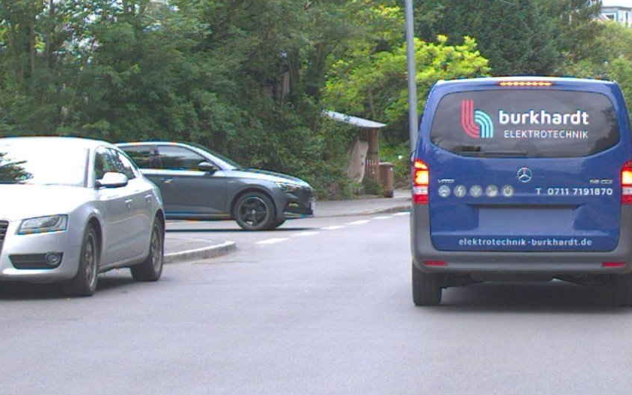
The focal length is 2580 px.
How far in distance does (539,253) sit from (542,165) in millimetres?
678

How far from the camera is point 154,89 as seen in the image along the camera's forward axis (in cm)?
5191

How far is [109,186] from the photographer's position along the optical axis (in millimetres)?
22969

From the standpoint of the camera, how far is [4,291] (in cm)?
2341

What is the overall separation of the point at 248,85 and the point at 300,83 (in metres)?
5.57

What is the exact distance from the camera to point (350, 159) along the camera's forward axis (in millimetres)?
63366

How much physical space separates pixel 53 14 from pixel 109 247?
28.3 m

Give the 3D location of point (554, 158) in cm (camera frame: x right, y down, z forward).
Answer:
(185, -30, 1991)

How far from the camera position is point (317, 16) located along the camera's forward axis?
54506mm

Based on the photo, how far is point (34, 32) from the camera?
1993 inches

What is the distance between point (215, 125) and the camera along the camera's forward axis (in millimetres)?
52687

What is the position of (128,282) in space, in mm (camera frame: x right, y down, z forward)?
(-1809, 815, 24939)

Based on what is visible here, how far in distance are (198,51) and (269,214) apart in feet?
37.1

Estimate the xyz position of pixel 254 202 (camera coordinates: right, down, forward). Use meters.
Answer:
(-0.98, 0.07, 41.30)

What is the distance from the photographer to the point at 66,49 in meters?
52.4

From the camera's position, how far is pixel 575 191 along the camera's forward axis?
19.9 meters
